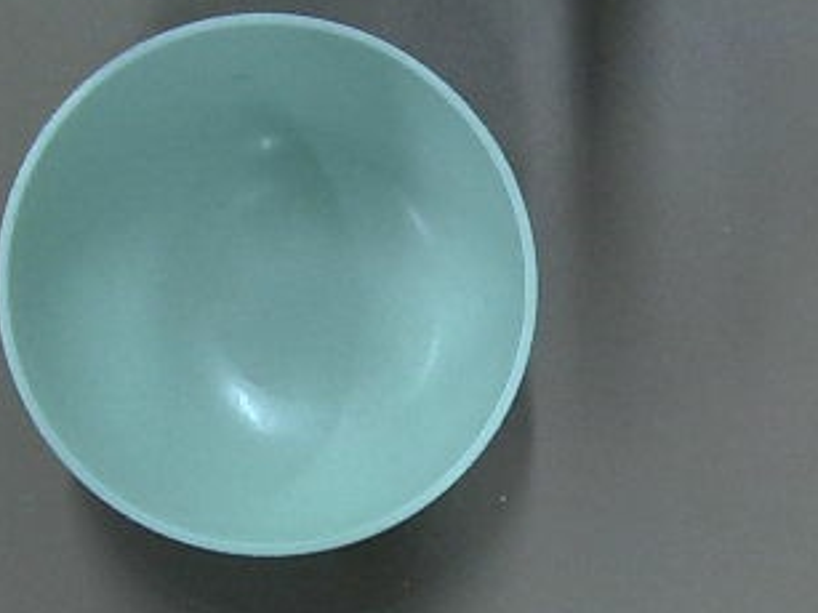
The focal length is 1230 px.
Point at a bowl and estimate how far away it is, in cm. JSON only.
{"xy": [267, 262], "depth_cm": 36.2}
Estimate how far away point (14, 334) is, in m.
0.308
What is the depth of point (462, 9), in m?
0.365
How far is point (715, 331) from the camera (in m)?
0.367
